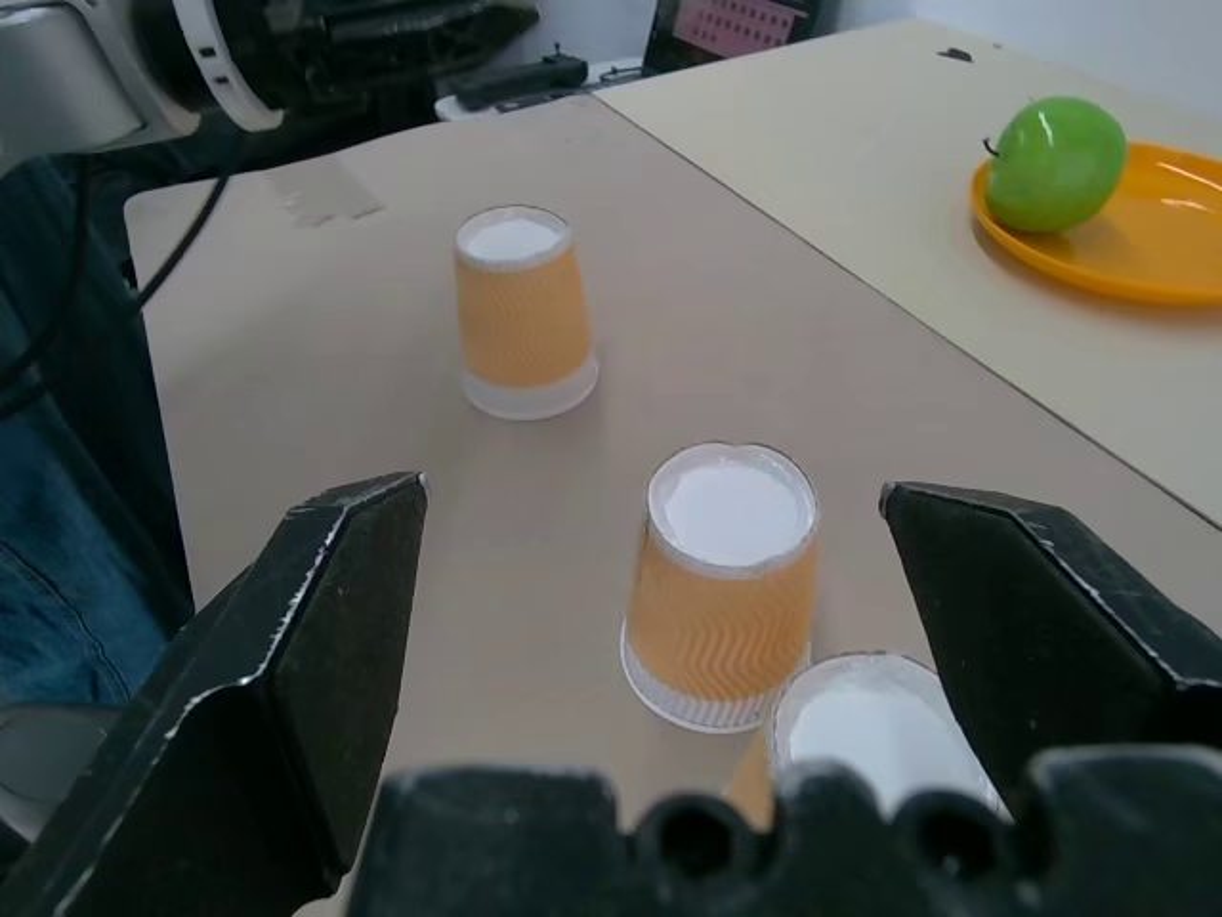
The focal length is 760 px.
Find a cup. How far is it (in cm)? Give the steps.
Position in the image: (524, 316)
Edge pixels: (520, 208), (533, 419)
Size in pixels = sqrt((533 - 520)^2 + (419 - 208)^2) = 211 px
True size: about 10.3 cm
Depth = focal length * true size / size in pixels = 760 * 10.3 / 211 = 37.1 cm
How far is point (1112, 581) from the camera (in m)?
0.07
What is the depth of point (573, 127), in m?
0.67
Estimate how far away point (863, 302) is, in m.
0.45
